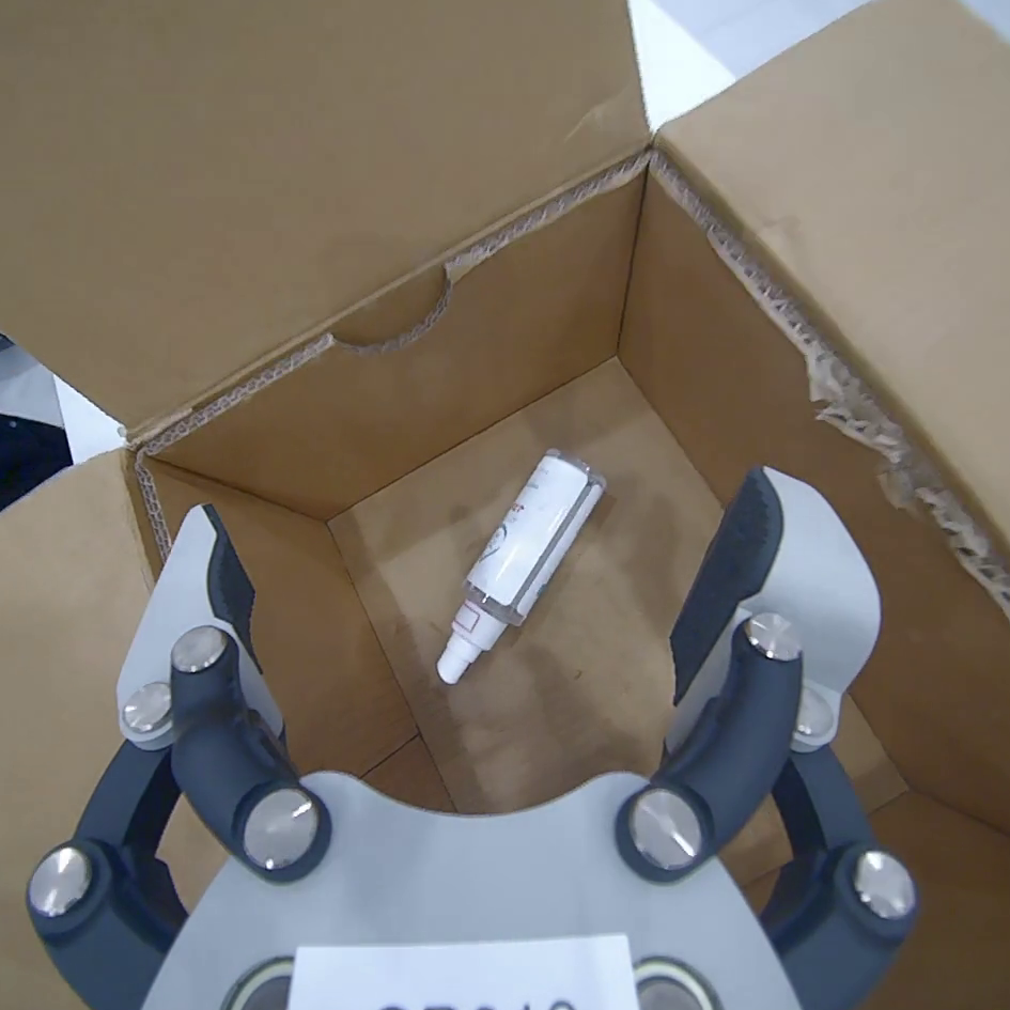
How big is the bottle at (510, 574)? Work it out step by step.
Real size: about 13.5 cm
Edges: (444, 682), (581, 461)
Size in the image = sqrt((581 - 444)^2 + (682 - 461)^2) = 260 px
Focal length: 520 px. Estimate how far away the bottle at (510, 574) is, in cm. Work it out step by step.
Distance = focal length * real size / size in the image = 520 * 13.5 / 260 = 27.0 cm
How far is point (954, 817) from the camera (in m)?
0.222
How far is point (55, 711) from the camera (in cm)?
16.0
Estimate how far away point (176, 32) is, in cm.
12.0
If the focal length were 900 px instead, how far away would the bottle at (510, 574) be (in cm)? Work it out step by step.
Distance = focal length * real size / size in the image = 900 * 13.5 / 260 = 46.7 cm
